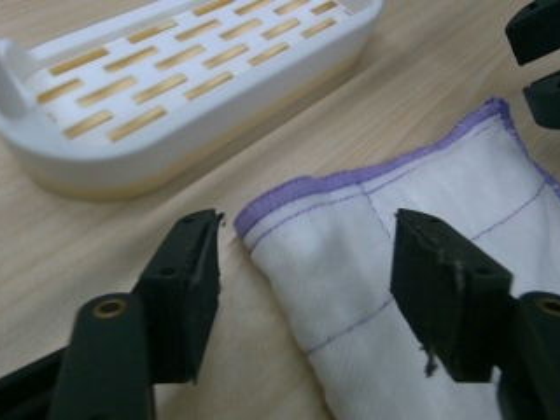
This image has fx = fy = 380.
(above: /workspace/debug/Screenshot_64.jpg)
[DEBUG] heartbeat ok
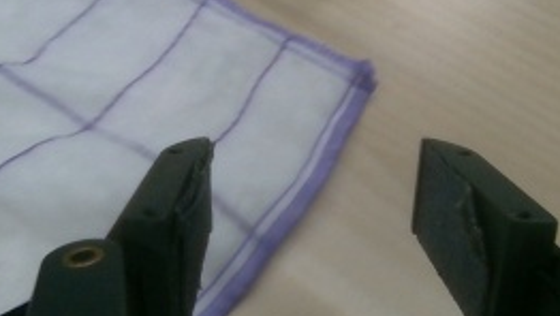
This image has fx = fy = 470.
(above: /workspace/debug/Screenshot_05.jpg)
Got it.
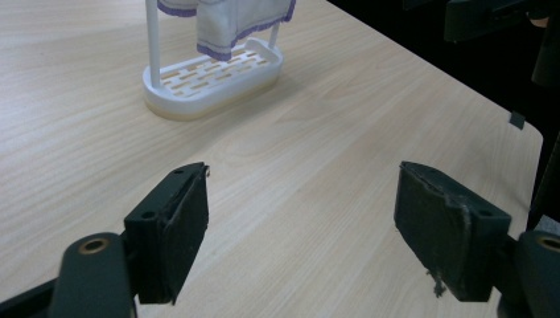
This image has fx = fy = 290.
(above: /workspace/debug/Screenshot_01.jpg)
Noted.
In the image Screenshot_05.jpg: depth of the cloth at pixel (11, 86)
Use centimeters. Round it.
19
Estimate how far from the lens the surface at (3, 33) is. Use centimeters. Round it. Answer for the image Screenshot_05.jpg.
20
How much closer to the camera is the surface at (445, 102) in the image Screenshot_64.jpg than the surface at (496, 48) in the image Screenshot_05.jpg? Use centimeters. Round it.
4
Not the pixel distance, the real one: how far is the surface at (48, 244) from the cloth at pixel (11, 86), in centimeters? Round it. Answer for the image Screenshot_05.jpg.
7
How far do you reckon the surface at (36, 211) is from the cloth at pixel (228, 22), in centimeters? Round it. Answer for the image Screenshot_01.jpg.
19
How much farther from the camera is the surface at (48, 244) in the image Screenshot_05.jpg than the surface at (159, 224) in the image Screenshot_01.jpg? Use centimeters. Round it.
10
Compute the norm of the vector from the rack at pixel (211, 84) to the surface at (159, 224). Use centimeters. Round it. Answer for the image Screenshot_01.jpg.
25
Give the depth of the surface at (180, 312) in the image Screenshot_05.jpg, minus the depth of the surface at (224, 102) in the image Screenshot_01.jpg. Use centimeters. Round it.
-22
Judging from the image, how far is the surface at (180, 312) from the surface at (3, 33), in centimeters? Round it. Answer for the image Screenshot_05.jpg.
19
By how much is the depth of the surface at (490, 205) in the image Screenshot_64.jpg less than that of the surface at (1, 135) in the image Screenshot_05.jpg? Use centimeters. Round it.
3
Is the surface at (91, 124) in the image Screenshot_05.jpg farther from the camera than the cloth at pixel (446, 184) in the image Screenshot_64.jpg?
yes
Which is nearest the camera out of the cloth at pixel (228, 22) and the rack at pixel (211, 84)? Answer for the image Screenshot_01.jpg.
cloth
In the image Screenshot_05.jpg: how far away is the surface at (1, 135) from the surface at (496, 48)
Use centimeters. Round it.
22
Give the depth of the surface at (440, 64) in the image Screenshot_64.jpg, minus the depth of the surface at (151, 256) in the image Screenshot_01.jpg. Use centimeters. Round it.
13
